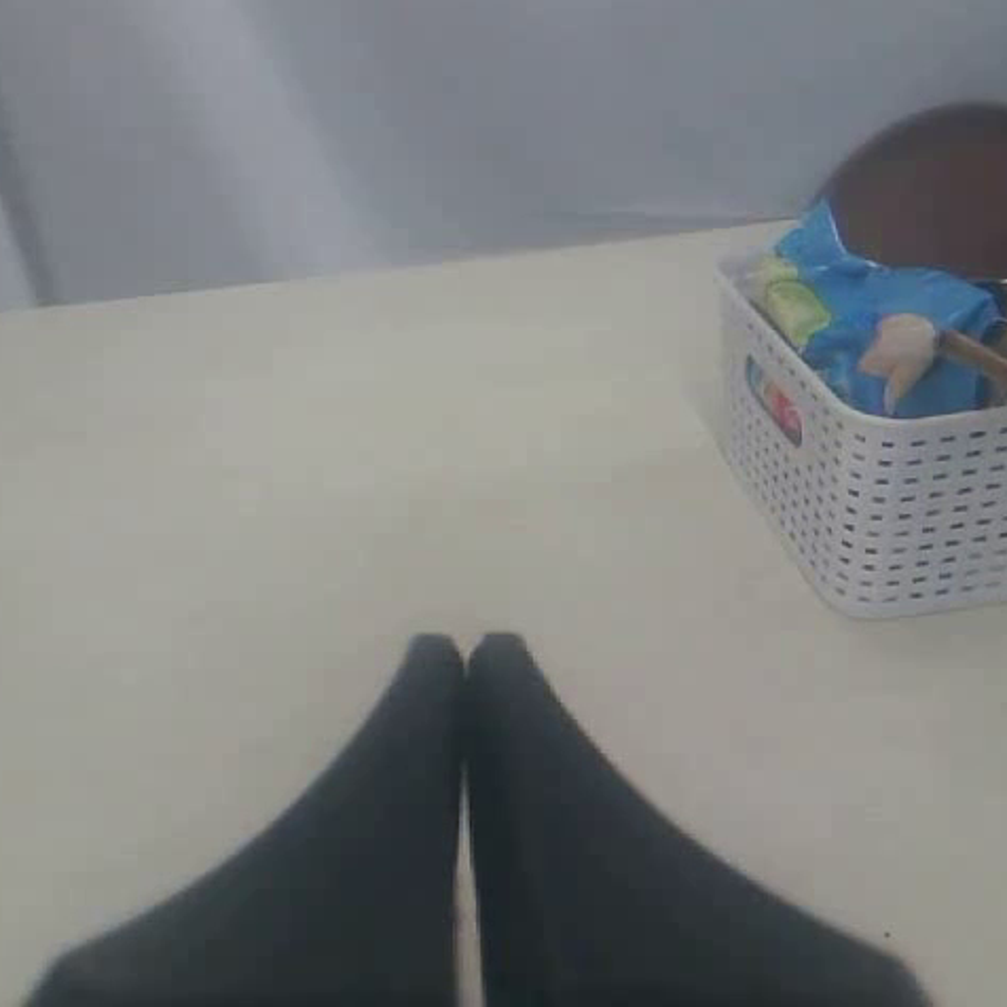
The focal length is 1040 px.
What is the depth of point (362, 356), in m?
0.591
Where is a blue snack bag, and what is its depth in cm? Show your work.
Position in the image: (872, 352)
Edges: (800, 282), (985, 386)
Apparent size = sqrt((985 - 800)^2 + (386 - 282)^2) = 212 px
Physical size: about 7.9 cm
Depth = focal length * physical size / apparent size = 1040 * 7.9 / 212 = 38.8 cm
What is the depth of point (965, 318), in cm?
35.2
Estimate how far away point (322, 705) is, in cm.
37.2
